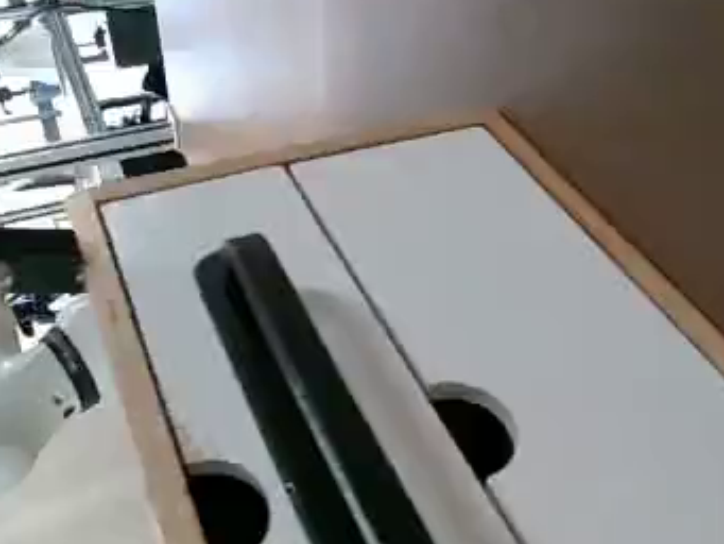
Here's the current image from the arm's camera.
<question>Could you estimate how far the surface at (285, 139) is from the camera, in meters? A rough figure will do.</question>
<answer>0.79 m</answer>
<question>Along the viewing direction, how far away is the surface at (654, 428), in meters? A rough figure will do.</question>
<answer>0.26 m</answer>
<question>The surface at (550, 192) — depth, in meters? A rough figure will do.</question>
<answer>0.36 m</answer>
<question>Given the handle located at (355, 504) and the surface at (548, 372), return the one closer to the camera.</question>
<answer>the handle located at (355, 504)</answer>
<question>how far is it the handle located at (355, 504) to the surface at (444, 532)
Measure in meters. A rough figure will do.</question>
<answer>0.04 m</answer>
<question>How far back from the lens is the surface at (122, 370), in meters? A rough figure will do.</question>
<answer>0.28 m</answer>
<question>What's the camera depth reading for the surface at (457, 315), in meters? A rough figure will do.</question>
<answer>0.30 m</answer>
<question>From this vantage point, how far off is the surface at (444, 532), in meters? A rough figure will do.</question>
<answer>0.23 m</answer>
